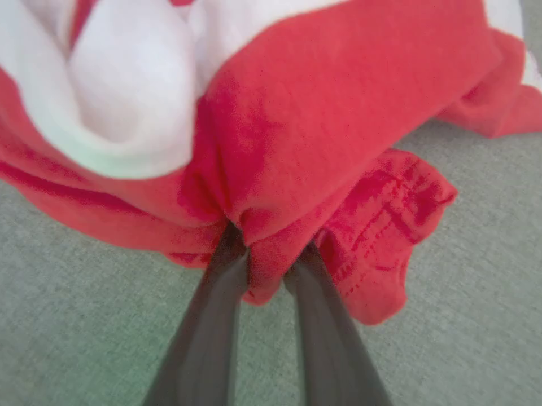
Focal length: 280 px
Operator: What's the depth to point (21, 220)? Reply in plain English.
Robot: From the lens, point (21, 220) is about 0.104 m away.
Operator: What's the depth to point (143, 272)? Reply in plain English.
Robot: From the lens, point (143, 272) is about 0.104 m away.
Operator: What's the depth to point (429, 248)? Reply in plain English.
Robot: From the lens, point (429, 248) is about 0.116 m away.
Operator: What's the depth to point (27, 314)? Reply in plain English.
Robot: From the lens, point (27, 314) is about 0.099 m away.
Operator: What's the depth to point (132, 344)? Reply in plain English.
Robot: From the lens, point (132, 344) is about 0.100 m away.
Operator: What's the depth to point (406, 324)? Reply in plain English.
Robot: From the lens, point (406, 324) is about 0.109 m away.
